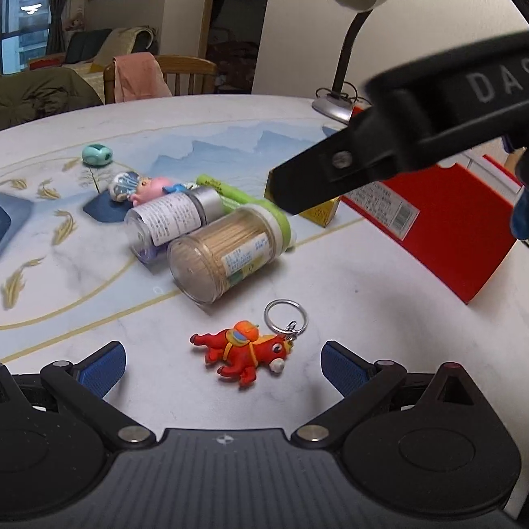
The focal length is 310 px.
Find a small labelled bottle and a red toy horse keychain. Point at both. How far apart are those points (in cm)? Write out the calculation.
Small labelled bottle: at (153, 223), depth ≈ 19.3 cm
Red toy horse keychain: at (239, 346), depth ≈ 16.3 cm
Gap in the image plane ≈ 9.0 cm
Depth gap = 19.3 - 16.3 = 3.0 cm
Total distance = √(gap in the image plane² + depth gap²) = √(9.0² + 3.0²) = 9.5 cm
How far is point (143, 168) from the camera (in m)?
0.319
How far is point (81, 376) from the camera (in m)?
0.096
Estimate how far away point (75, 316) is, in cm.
17.9
